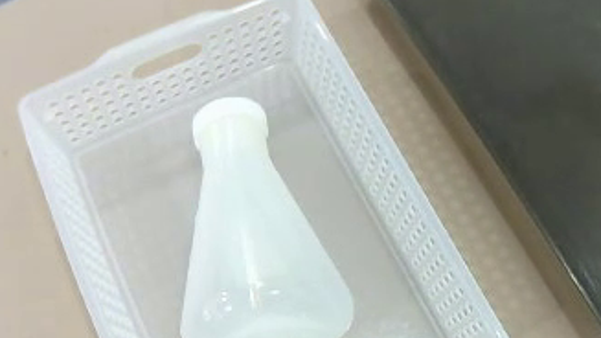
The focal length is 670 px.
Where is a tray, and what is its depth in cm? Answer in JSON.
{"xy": [107, 131], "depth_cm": 46.4}
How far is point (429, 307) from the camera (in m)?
0.460
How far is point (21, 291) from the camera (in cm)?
43.0
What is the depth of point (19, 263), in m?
0.436
